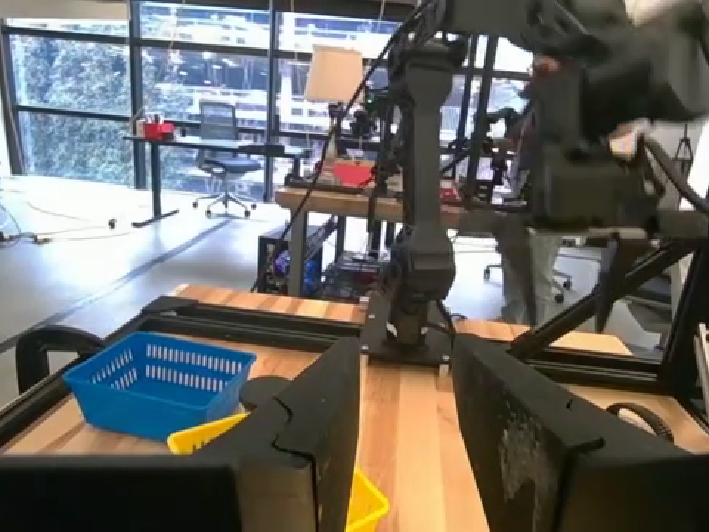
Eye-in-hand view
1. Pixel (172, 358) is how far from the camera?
about 55.5 centimeters
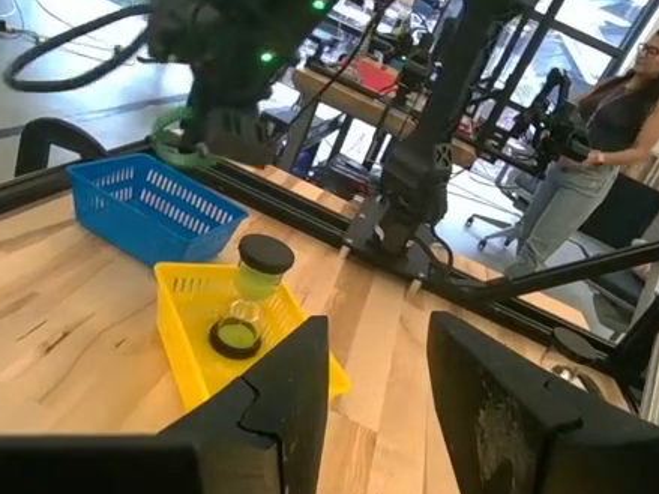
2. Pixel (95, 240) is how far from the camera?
about 48.6 centimeters
